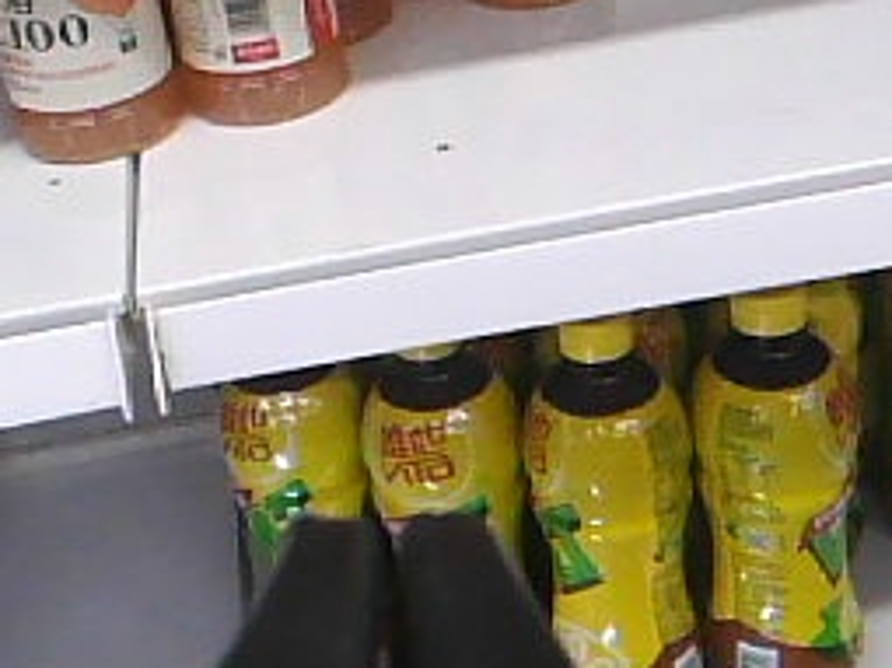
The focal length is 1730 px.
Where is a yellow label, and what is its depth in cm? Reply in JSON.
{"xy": [288, 442], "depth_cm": 72.9}
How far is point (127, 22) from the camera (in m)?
0.628
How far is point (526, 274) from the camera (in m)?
0.558
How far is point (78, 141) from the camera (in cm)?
64.1
